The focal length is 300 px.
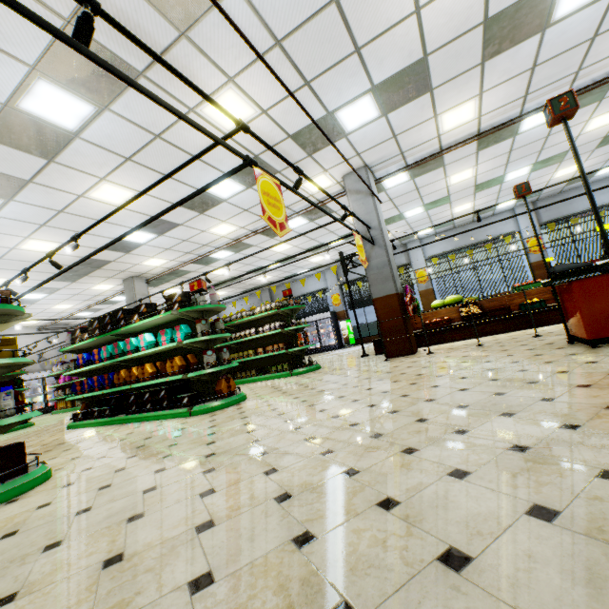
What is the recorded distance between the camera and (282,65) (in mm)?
4621

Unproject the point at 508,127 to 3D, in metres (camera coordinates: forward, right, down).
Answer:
(7.66, 5.14, -4.44)

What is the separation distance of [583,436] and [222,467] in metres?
2.47

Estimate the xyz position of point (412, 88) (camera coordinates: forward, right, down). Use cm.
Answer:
(564, 200, -401)

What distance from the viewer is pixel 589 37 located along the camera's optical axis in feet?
17.6

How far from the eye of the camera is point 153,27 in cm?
375

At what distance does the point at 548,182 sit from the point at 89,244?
1671 centimetres

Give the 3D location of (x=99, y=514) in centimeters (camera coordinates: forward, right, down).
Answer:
(211, -142, 145)

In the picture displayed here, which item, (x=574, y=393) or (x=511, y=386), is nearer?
(x=574, y=393)

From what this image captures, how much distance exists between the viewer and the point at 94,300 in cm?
1496

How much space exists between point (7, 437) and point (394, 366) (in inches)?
428

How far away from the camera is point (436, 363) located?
5.44 metres

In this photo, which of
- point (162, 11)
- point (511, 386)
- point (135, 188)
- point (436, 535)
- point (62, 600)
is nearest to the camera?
point (436, 535)

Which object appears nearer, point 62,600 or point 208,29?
point 62,600

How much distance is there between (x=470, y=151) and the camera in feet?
27.7

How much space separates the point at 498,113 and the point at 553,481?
8.31 m

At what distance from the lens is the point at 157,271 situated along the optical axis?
12.8 metres

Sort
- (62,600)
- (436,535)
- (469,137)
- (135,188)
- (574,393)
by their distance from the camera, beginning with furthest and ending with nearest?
(469,137) → (135,188) → (574,393) → (62,600) → (436,535)

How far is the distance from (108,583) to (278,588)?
0.83 meters

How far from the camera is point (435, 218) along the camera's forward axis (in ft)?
44.9

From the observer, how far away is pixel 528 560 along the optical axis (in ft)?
3.31

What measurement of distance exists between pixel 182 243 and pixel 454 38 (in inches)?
349

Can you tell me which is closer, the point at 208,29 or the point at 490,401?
the point at 490,401
